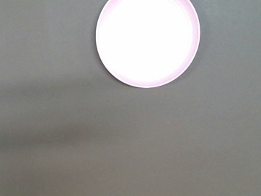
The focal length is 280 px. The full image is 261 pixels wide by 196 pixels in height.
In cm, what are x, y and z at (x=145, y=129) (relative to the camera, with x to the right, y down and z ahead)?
(3.2, 6.7, 60.1)

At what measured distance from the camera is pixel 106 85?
57.6 centimetres

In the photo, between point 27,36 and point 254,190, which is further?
point 254,190

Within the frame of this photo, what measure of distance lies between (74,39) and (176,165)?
34.7 centimetres

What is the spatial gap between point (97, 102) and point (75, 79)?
68 mm

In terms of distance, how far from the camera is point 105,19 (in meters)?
0.535

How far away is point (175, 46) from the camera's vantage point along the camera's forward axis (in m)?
0.558

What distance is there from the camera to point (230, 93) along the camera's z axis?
1.948ft

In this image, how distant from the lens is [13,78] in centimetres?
56.1

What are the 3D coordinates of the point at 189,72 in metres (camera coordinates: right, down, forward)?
(0.117, -0.051, 0.580)

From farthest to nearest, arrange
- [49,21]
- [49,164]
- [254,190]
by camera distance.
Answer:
[254,190] > [49,164] > [49,21]

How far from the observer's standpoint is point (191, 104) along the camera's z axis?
1.949ft

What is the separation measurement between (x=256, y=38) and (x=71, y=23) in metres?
0.363

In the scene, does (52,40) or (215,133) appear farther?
(215,133)

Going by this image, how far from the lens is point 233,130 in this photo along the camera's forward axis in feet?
2.007

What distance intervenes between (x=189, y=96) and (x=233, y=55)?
0.118m

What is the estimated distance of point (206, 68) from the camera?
22.83 inches

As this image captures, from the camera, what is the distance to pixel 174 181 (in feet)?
2.070

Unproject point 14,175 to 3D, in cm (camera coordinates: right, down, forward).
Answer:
(-26.6, 17.8, 60.7)

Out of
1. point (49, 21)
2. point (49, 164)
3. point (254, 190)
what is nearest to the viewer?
point (49, 21)

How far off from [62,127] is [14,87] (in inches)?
5.11

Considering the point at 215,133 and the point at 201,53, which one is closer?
the point at 201,53

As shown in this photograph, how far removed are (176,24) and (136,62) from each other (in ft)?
0.351
